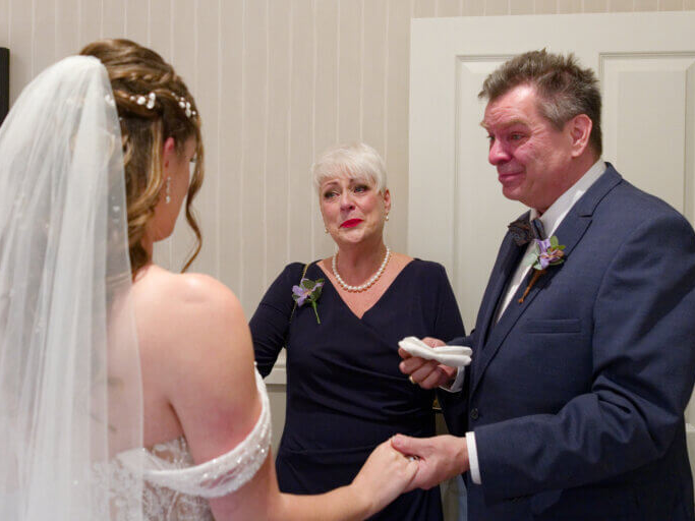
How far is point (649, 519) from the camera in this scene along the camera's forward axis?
1.56 meters

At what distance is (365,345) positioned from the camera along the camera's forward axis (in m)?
2.31

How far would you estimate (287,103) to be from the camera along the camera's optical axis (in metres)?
2.78

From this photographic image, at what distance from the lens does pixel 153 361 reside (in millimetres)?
1048

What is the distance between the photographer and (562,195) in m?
1.79

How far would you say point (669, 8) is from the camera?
8.62ft

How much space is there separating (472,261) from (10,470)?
1.88m

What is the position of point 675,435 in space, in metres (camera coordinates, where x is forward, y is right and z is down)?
(1.53, 0.72, 0.38)

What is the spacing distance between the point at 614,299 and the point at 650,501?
1.57 ft

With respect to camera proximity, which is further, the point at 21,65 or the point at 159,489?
the point at 21,65

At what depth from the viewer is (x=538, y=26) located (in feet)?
8.40

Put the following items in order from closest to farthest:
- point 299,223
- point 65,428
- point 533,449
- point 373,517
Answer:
point 65,428 < point 533,449 < point 373,517 < point 299,223

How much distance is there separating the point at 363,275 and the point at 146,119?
145cm

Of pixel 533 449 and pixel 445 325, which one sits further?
pixel 445 325

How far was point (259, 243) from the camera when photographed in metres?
2.82

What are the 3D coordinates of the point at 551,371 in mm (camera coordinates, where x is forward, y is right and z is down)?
(1608, 471, 258)

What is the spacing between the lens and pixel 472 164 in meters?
2.62

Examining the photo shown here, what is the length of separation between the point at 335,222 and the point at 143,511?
4.86ft

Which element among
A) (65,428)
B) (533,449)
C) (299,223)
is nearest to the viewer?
(65,428)

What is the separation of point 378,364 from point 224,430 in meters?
1.24

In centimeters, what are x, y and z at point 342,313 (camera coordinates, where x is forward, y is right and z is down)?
(237, -2, 18)

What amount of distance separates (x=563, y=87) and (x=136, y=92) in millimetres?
1122

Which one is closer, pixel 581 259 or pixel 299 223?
pixel 581 259
